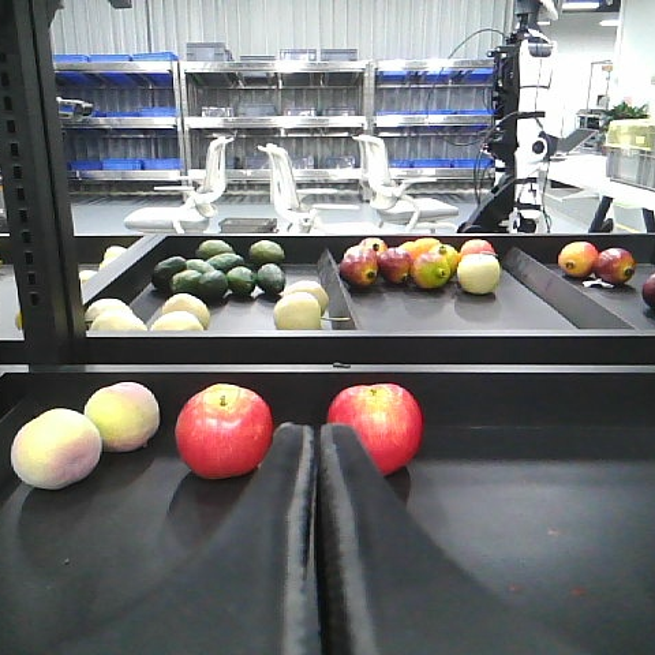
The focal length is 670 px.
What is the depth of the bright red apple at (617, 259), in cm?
134.0
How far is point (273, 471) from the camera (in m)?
0.097
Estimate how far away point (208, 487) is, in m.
0.680
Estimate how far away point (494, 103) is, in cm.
239.7
